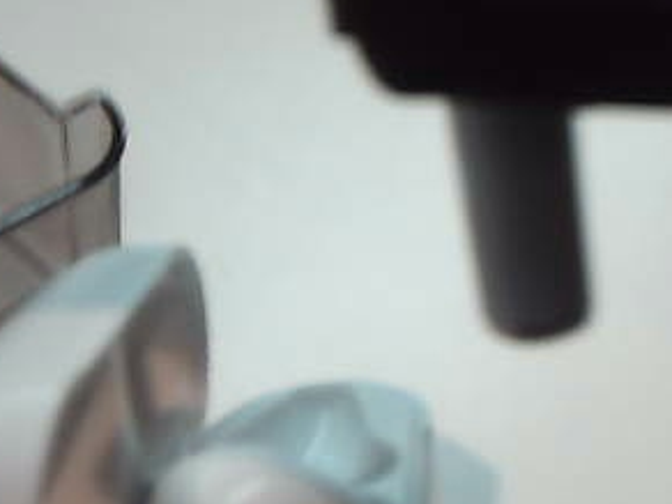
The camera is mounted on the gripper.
3D dist pixel <611, 399> to pixel <327, 109> (centimetres)	13.6
less depth (pixel <33, 438> vs pixel <611, 399>)	pixel <33, 438>
d(pixel <134, 201>, pixel <33, 438>) (centimetres)	24.8
distance camera to pixel <334, 120> (centimetres)	34.3
